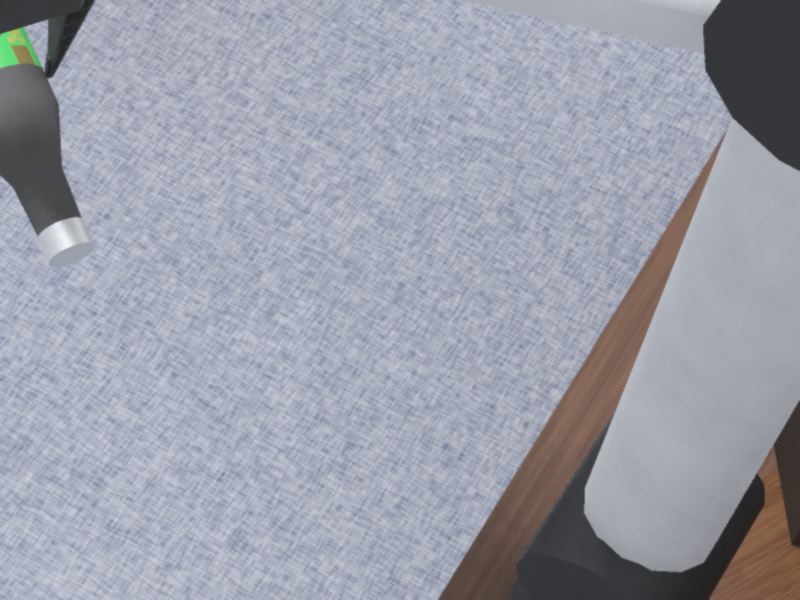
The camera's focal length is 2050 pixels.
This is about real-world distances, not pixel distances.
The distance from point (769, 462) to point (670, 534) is 1.2 feet.
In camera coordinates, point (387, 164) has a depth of 8.1 feet.
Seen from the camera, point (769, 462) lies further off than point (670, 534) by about 1.1 feet.
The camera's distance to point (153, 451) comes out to 7.5 feet.
